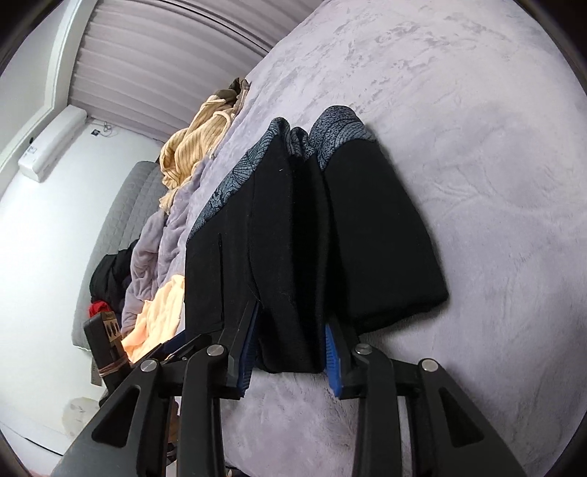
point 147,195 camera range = 1541 millimetres
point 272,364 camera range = 129 millimetres
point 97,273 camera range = 903 millimetres
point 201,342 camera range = 214 millimetres
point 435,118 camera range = 110 millimetres
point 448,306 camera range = 84 millimetres
